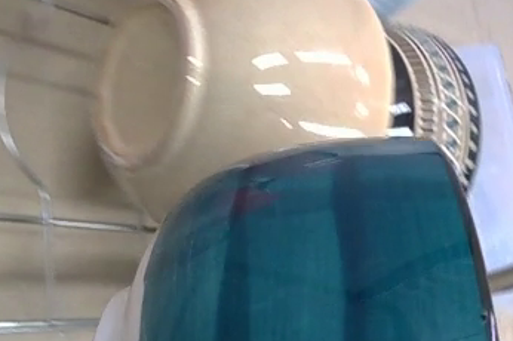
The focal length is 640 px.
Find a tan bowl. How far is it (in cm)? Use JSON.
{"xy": [248, 71], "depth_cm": 19.3}
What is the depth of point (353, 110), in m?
0.208
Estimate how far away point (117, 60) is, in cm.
21.1
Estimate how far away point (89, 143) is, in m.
0.287
